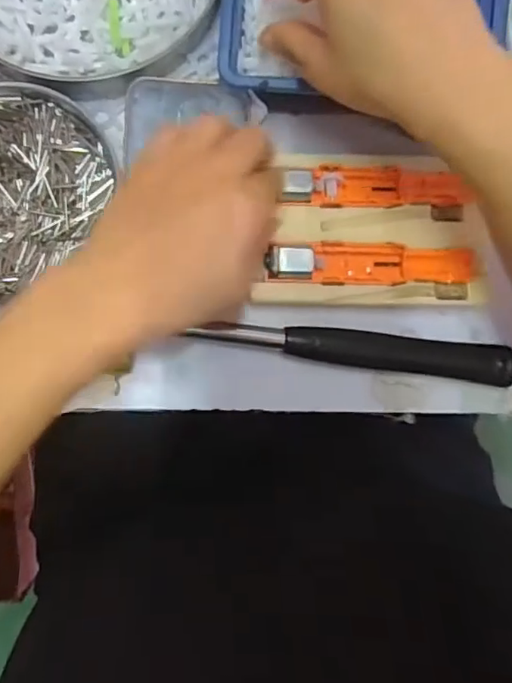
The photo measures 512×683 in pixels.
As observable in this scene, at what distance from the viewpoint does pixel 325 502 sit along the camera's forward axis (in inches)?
18.47

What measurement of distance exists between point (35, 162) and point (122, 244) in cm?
13.4

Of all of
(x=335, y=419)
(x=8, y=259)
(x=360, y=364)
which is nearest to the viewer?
(x=8, y=259)

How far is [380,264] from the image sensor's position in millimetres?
334

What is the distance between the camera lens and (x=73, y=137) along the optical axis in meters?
0.31

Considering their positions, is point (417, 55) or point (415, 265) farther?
point (415, 265)

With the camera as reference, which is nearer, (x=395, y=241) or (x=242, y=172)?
(x=242, y=172)

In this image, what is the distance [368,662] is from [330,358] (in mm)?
235

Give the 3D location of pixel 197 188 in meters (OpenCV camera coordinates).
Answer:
(-0.026, -0.068, 0.235)

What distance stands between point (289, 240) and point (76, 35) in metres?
0.19

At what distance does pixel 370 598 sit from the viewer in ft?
1.46

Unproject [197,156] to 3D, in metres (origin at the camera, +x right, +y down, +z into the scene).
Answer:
(-0.027, -0.085, 0.241)

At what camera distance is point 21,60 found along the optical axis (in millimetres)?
310

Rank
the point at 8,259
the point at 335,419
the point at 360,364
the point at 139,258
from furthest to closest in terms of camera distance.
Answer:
the point at 335,419 → the point at 360,364 → the point at 8,259 → the point at 139,258

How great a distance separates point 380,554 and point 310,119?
0.32 metres

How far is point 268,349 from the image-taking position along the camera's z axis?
0.33 metres

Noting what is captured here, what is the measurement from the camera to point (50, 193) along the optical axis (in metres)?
0.31

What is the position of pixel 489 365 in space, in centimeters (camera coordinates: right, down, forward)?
(13.0, 1.1, 33.5)

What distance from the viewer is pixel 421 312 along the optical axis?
1.133 ft

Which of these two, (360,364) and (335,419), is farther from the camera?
(335,419)

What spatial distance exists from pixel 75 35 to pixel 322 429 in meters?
0.35

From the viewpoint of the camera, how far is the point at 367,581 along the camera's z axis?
0.45 meters

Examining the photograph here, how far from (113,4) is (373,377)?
0.28 metres
